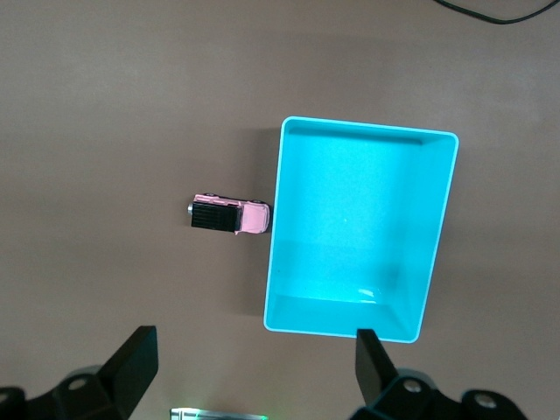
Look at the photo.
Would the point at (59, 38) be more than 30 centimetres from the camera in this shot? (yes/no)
yes
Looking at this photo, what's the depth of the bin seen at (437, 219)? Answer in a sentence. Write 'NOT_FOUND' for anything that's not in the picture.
That's 44.6 centimetres.
